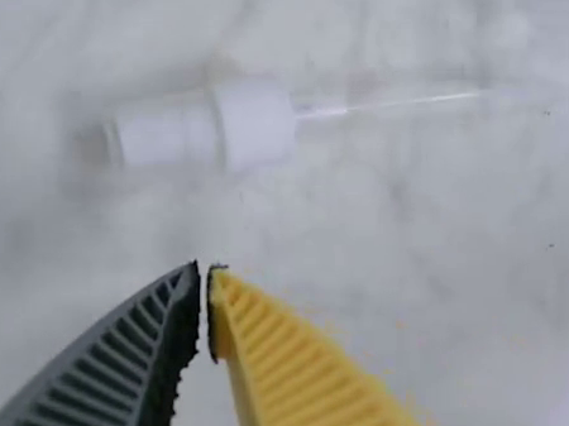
* **depth order point (449, 210) vs point (119, 151) - farther:** point (449, 210)
